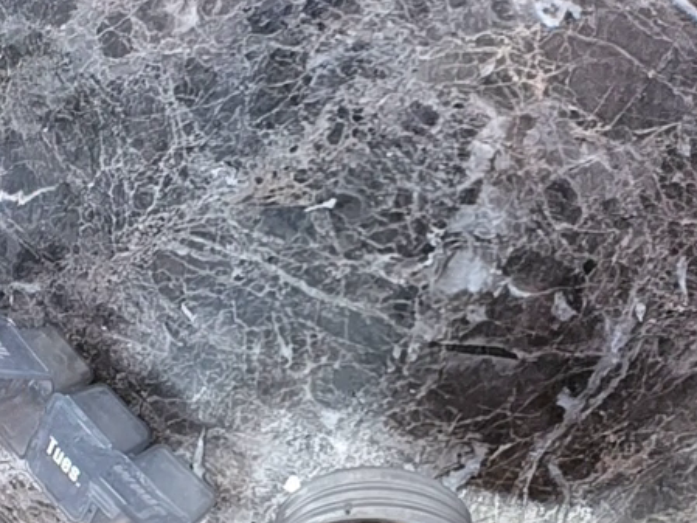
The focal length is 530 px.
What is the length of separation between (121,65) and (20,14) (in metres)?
0.070

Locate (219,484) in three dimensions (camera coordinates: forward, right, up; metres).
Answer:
(0.147, -0.039, -0.067)

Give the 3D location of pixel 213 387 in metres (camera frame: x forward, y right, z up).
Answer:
(0.146, -0.039, -0.036)

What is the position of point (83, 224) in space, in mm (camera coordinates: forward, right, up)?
(159, -86, 13)

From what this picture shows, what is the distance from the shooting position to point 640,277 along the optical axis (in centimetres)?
11.1

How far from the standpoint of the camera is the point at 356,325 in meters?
0.132

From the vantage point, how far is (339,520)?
0.080 metres

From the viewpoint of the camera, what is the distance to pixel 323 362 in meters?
0.135

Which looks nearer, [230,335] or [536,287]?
[536,287]

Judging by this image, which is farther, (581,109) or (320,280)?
(320,280)

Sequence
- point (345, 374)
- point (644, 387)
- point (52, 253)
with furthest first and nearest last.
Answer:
1. point (52, 253)
2. point (345, 374)
3. point (644, 387)

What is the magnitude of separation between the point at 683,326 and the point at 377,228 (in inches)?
3.10

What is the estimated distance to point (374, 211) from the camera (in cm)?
13.0

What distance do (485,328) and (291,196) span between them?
0.059 m

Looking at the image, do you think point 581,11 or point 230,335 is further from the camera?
point 230,335

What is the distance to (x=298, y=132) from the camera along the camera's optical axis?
0.135m

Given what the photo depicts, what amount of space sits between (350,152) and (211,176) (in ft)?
0.132

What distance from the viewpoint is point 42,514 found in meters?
0.176

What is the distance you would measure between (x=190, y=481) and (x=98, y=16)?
15.2 cm

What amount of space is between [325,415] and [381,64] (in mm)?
91

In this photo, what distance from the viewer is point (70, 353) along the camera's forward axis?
157 millimetres

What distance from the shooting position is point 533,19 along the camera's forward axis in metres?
0.116

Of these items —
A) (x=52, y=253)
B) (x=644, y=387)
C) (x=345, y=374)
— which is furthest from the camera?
(x=52, y=253)
